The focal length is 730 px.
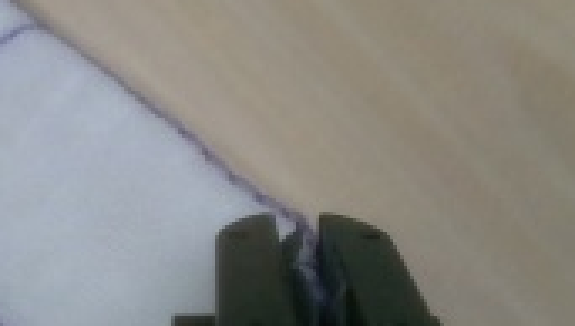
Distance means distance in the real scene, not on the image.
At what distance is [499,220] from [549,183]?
0.013m

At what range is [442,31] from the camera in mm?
153

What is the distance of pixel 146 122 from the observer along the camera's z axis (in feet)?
0.460

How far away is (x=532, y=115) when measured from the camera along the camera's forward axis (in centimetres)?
14.5

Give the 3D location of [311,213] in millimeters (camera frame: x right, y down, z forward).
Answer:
(4, 9, 134)

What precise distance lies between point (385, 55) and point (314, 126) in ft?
0.071

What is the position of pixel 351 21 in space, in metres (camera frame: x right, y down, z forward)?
(0.013, -0.028, 0.153)

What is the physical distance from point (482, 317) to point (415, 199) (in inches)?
0.95

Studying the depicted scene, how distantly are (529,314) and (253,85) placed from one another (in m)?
0.066

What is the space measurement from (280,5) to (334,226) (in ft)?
0.221

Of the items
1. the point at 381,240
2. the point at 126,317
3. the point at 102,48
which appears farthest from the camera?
the point at 102,48

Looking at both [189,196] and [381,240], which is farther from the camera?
[189,196]

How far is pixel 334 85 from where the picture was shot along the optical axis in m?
0.146

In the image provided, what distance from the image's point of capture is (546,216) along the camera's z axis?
0.136 metres

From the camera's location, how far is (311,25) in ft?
0.499

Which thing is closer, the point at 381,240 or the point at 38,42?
the point at 381,240

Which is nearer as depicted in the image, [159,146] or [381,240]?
[381,240]

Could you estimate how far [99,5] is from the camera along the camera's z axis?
0.152m

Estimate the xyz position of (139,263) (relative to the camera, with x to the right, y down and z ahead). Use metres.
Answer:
(-0.026, 0.018, 0.128)

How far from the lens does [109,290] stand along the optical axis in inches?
4.94

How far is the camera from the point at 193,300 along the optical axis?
12.5cm

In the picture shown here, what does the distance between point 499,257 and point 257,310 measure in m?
0.066

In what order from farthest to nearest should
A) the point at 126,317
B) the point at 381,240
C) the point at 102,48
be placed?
the point at 102,48, the point at 126,317, the point at 381,240
